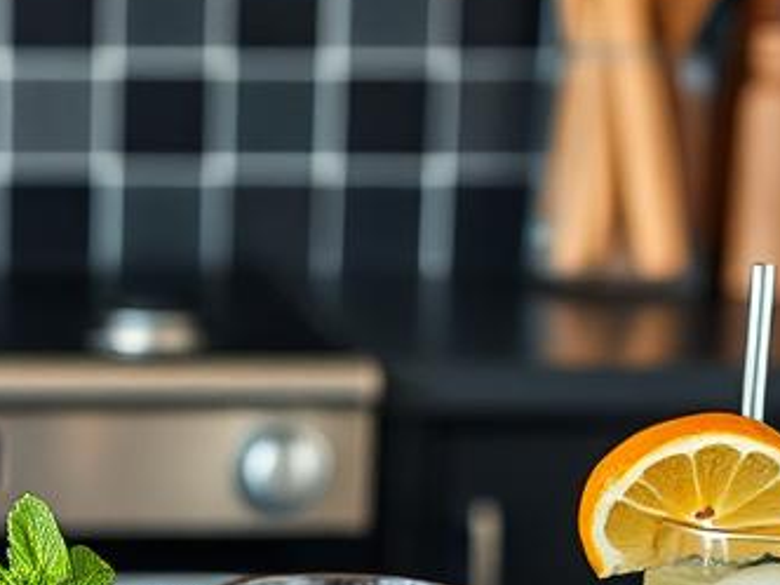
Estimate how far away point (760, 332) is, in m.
1.220
